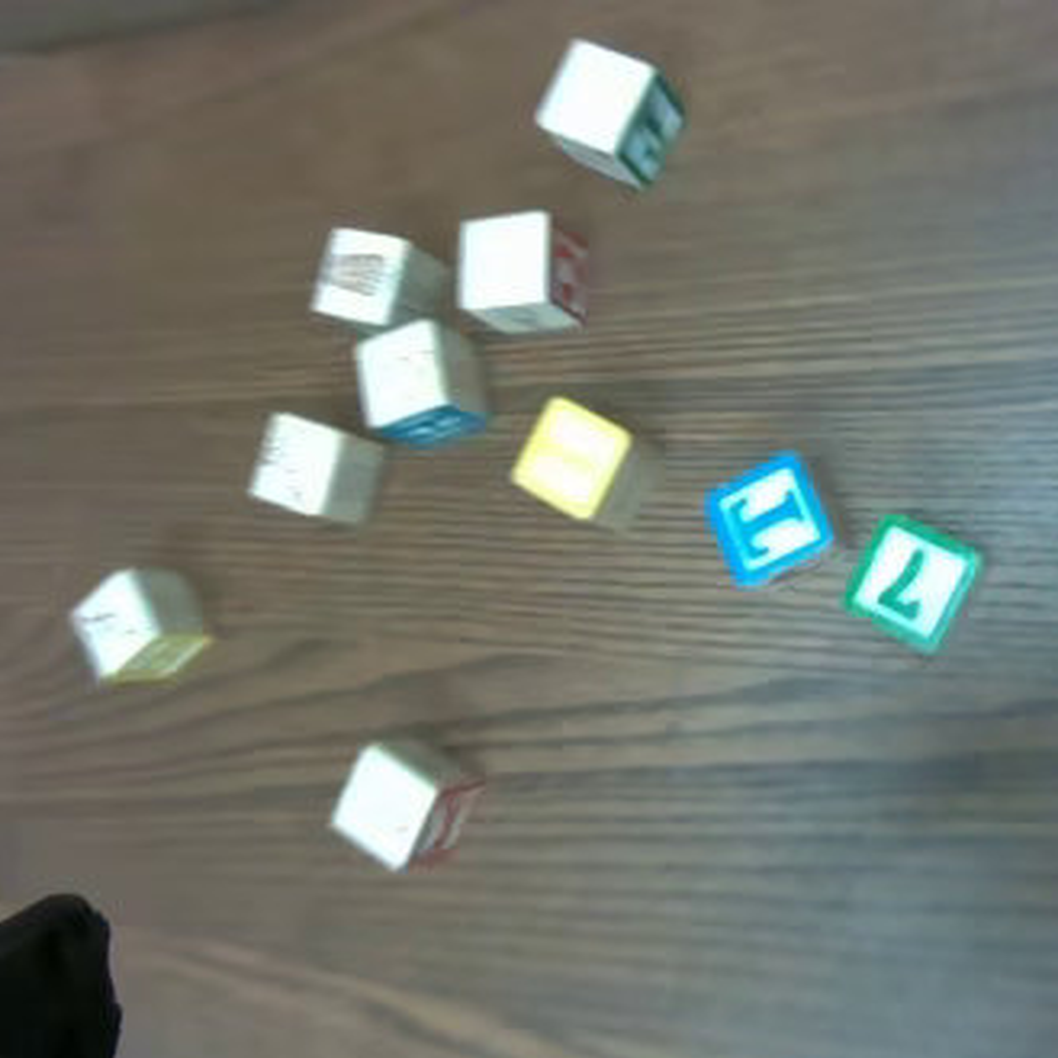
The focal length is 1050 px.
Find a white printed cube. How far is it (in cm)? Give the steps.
Pixel: (519, 255)
Opposite edges: (461, 273), (586, 273)
Span in pixels = 586 - 461 = 125 px
Real span: about 4.1 cm
Distance = focal length * real span / span in pixels = 1050 * 4.1 / 125 = 34.4 cm
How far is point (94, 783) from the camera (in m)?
0.424
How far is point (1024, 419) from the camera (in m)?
0.303
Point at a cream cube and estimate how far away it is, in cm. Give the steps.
Pixel: (139, 628)
Opposite edges: (116, 573), (161, 675)
Span in pixels = sqrt((161 - 116)^2 + (675 - 573)^2) = 111 px
Real span: about 4.3 cm
Distance = focal length * real span / span in pixels = 1050 * 4.3 / 111 = 40.7 cm
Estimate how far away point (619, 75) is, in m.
0.326
